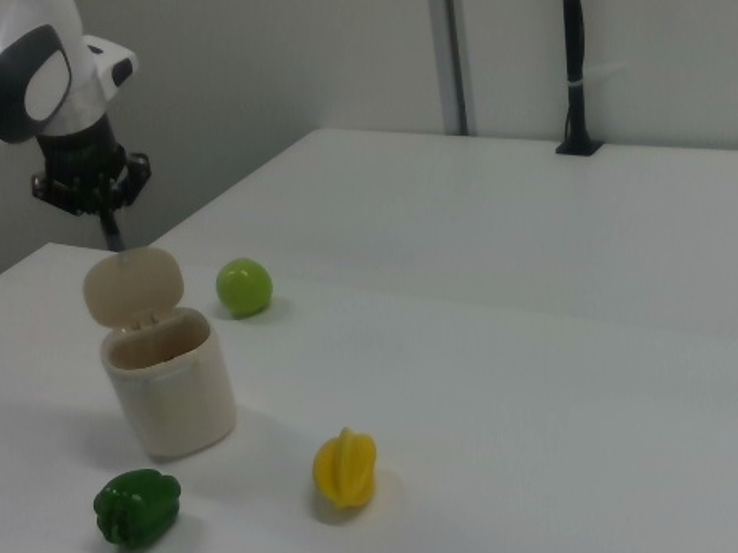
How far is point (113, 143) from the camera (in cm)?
104.7
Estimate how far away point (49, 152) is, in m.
1.017
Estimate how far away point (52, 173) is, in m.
1.055
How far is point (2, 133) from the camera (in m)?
0.859
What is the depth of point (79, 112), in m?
0.971
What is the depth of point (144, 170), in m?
1.087
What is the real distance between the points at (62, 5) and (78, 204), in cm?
26.4
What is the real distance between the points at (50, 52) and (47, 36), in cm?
1.8
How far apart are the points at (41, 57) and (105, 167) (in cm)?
21.8
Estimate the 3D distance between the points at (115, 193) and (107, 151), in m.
0.089
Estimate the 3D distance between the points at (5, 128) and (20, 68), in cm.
5.4
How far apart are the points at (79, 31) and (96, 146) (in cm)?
12.7
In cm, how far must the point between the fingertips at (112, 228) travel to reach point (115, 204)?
5.2
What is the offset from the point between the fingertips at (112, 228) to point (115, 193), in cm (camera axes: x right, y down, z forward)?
1.7, -3.6, -3.9
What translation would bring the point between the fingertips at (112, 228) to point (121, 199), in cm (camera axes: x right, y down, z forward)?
2.6, -2.7, -4.6
